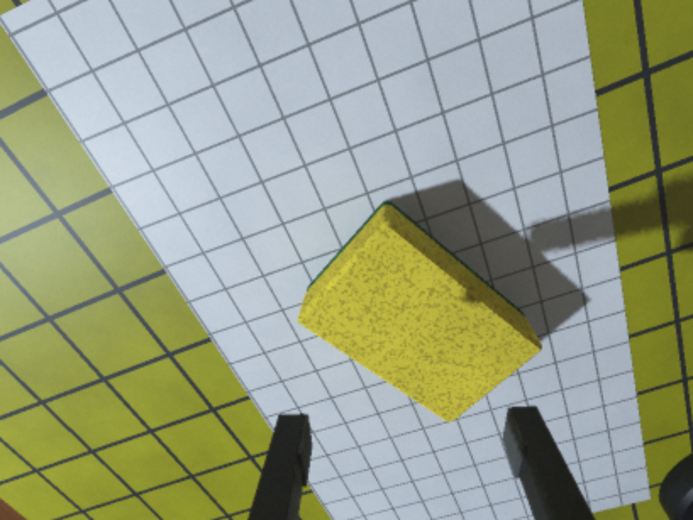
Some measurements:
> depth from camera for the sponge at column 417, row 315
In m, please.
~0.186 metres
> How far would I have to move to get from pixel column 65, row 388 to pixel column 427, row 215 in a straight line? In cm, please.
~23.6 centimetres
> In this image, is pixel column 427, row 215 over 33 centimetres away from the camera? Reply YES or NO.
NO
